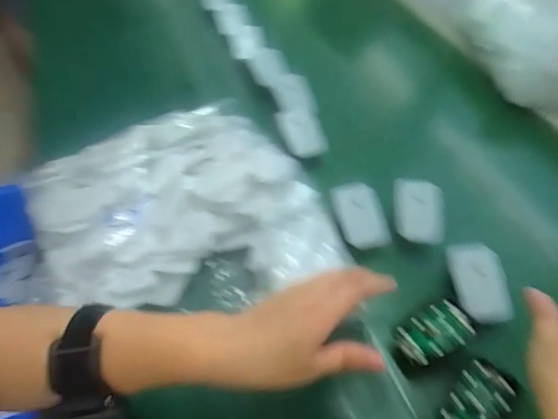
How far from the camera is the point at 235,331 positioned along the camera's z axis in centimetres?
29.5

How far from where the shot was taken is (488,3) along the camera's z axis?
0.646 metres

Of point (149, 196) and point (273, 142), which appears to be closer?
point (149, 196)

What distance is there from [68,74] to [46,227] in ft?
3.831

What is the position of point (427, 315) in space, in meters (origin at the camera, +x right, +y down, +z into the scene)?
(0.139, 0.098, 0.404)

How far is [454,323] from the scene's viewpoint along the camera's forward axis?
396 mm

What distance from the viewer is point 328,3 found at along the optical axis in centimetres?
106.4

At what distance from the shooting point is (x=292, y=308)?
301mm

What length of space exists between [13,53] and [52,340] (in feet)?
4.778

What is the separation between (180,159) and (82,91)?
117.4cm

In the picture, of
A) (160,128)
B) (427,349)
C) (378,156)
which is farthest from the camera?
(378,156)

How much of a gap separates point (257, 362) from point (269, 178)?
0.753 feet

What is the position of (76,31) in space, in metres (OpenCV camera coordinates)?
(-0.582, -0.511, 1.246)

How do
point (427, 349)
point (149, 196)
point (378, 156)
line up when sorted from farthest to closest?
1. point (378, 156)
2. point (149, 196)
3. point (427, 349)

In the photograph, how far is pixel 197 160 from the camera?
0.492 meters

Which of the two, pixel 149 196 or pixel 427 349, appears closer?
pixel 427 349

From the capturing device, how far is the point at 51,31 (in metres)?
1.276

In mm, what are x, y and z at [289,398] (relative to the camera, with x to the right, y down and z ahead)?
(9, 173, 398)

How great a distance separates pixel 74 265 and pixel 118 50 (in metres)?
1.023

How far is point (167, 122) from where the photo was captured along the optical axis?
19.71 inches

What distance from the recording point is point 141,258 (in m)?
0.423

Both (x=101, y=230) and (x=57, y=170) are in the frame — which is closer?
(x=101, y=230)

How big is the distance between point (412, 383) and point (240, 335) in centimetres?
20.6
